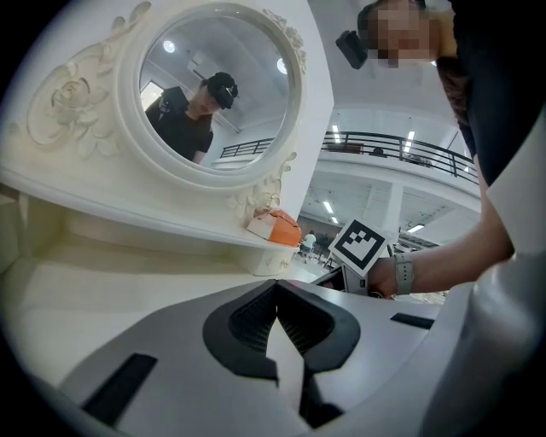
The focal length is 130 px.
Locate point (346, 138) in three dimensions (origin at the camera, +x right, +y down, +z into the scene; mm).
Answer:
(1803, -1972, 2664)

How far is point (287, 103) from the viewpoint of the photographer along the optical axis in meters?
0.420

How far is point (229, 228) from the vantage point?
1.088ft

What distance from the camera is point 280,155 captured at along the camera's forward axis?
0.396 m

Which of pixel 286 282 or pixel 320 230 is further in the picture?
pixel 320 230

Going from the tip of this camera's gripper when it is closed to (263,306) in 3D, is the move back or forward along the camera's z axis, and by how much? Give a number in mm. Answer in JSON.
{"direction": "back", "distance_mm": 28}

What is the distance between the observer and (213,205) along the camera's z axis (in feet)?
0.923

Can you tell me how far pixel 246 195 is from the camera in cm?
34.5

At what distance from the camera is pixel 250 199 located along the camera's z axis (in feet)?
1.183

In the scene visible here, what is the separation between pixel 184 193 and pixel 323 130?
3.033 feet

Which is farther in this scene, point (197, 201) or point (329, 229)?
point (329, 229)

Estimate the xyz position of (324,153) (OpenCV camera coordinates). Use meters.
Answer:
(1.170, -1.507, 2.705)

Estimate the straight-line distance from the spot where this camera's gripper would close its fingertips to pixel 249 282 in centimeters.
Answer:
18.1

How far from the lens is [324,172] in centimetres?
277.3

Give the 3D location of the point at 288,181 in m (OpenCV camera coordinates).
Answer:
(0.058, -0.145, 0.499)

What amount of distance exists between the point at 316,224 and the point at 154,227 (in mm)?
4713

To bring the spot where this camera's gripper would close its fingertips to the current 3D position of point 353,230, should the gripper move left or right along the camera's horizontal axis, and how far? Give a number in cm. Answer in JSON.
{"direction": "right", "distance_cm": 10.5}

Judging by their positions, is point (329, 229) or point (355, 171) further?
point (329, 229)

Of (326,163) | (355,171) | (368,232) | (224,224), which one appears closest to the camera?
(368,232)

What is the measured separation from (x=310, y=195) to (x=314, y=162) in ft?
12.742

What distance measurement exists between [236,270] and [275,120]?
51.2 cm

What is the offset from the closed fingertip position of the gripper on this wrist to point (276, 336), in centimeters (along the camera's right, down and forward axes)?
(-0.4, 11.9, 3.8)

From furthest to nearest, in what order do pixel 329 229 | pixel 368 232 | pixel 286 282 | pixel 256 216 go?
pixel 329 229 → pixel 256 216 → pixel 368 232 → pixel 286 282

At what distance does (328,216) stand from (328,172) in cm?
186.9

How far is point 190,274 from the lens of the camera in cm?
19.1

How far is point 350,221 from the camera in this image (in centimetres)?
17.3

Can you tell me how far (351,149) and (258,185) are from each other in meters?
3.268
